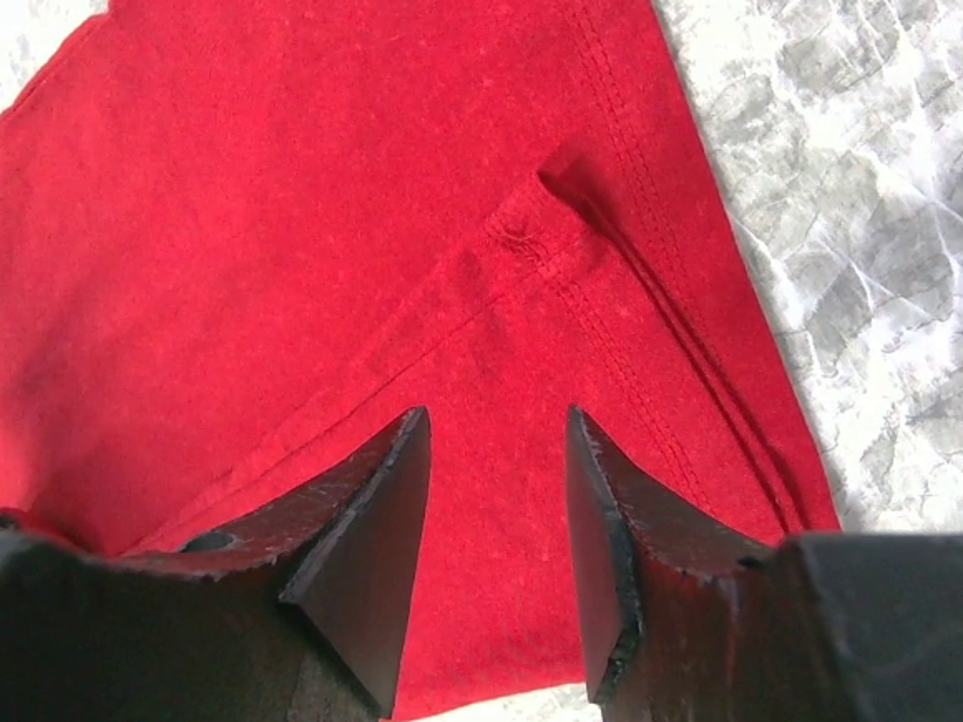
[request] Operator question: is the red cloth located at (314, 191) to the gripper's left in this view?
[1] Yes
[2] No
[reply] [1] Yes
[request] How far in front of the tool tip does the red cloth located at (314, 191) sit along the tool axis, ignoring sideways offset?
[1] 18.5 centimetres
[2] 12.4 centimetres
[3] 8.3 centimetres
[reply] [2] 12.4 centimetres
